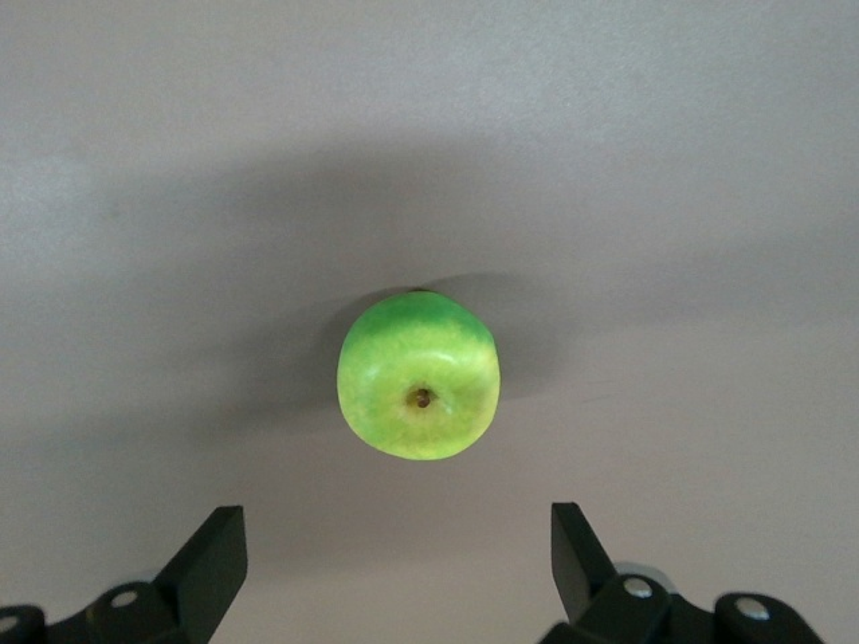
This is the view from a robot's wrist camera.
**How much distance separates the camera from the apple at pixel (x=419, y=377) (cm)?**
23.4

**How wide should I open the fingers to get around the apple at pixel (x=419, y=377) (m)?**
0.077

